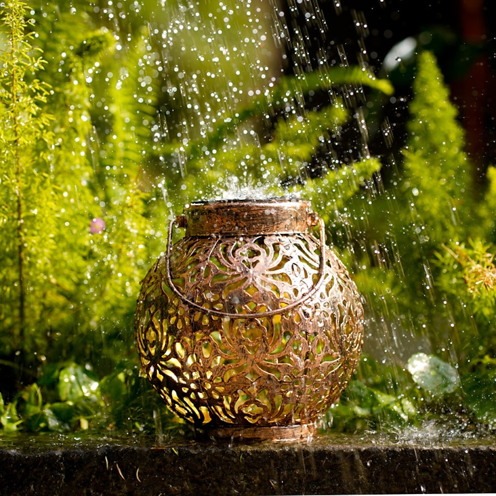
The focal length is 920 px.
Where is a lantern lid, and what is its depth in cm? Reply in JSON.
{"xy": [247, 217], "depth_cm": 63.3}
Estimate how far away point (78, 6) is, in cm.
95.1
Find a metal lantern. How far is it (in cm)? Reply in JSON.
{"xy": [250, 320], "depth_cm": 61.0}
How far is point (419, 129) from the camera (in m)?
0.913
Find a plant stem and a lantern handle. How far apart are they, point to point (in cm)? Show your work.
Plant stem: at (18, 185), depth ≈ 77.8 cm
Lantern handle: at (259, 314), depth ≈ 60.1 cm
Difference across the image ≈ 22.4 cm
Depth difference = 77.8 - 60.1 = 17.7 cm
Straight-line distance = sqrt(difference across the image^2 + depth difference^2) = sqrt(22.4^2 + 17.7^2) = 28.5 cm
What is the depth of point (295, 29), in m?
1.071
